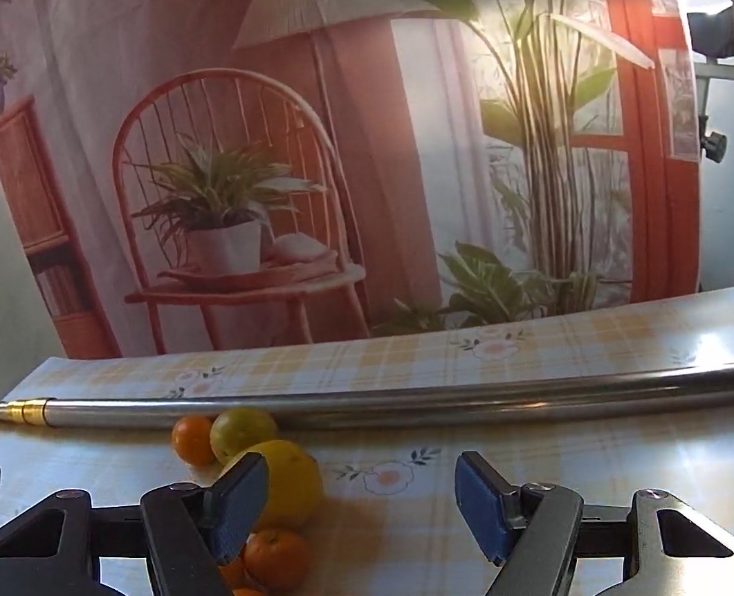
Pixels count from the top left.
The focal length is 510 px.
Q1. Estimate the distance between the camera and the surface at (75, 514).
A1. roughly 0.07 m

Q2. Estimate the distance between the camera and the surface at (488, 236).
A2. roughly 0.71 m

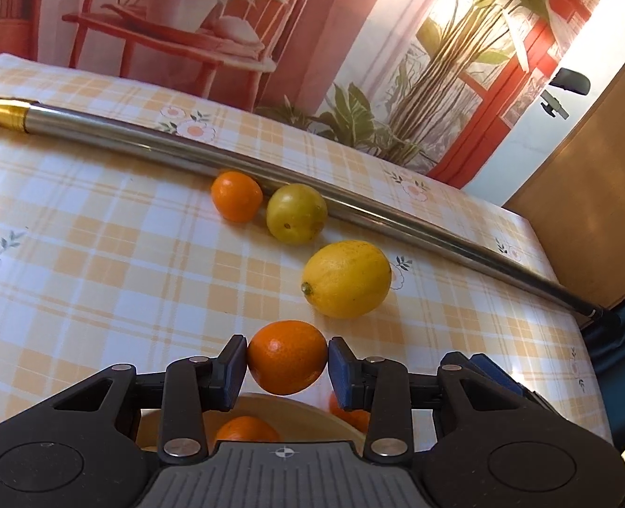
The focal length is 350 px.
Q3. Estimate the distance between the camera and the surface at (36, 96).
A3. roughly 0.25 m

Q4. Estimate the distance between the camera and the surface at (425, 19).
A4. roughly 0.51 m

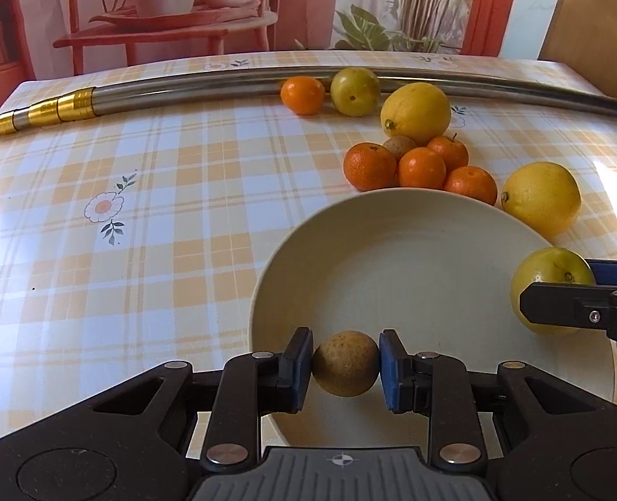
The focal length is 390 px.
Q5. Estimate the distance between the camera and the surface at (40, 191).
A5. roughly 0.27 m

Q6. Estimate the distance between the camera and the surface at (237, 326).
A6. roughly 0.21 m

